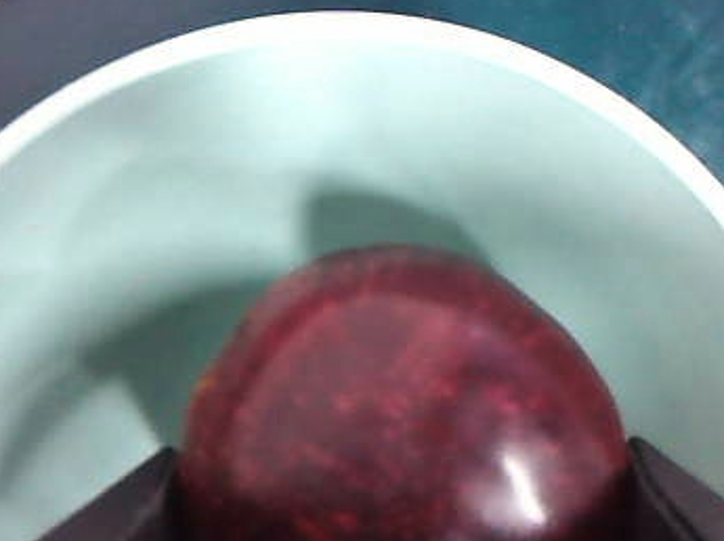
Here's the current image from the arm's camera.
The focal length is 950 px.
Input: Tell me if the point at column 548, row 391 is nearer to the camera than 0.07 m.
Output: no
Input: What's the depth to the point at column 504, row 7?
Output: 17.8 cm
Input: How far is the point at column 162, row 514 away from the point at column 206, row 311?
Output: 5.8 cm
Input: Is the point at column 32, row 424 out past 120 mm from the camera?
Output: yes
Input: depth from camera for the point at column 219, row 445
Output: 11.6 cm
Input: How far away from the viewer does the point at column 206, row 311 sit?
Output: 16.5 cm
